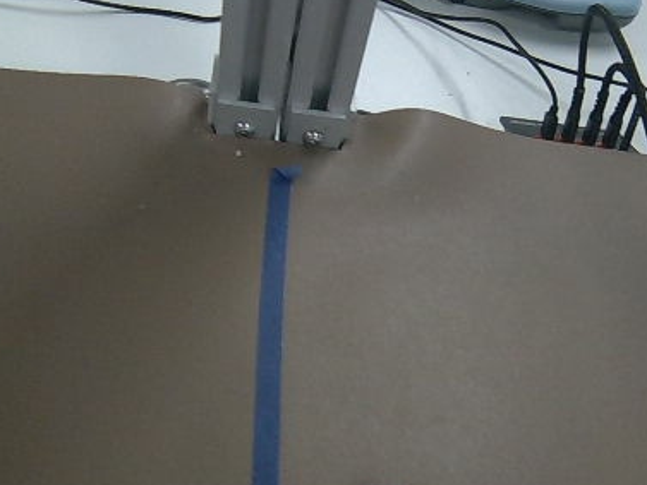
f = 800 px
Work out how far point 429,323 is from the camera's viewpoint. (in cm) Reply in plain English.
Point 429,323 appears at a camera distance of 34.7 cm.
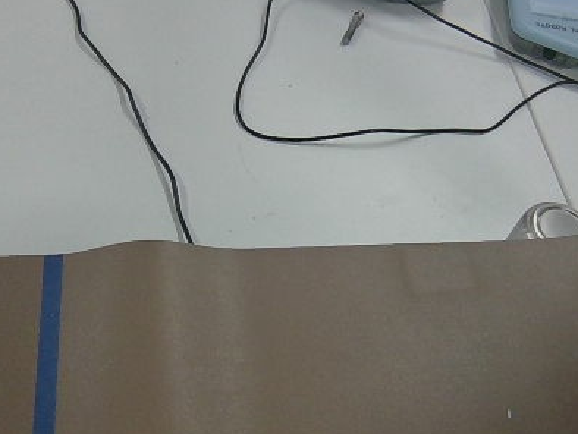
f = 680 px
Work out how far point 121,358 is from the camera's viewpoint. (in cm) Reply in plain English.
Point 121,358 appears at a camera distance of 35.3 cm.
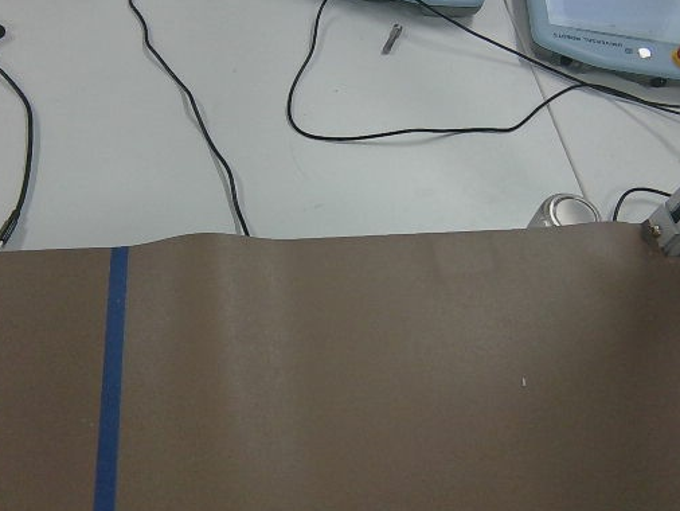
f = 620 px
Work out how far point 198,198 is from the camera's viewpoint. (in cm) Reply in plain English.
Point 198,198 appears at a camera distance of 54.9 cm.
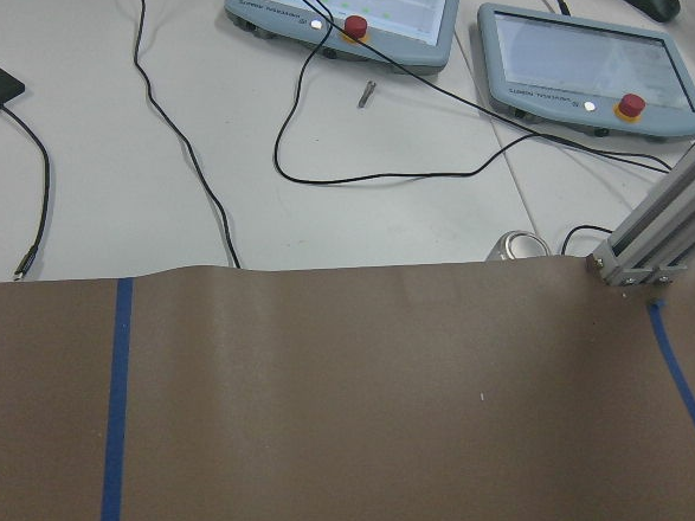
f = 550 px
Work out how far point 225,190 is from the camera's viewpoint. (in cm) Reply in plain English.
Point 225,190 appears at a camera distance of 58.1 cm.
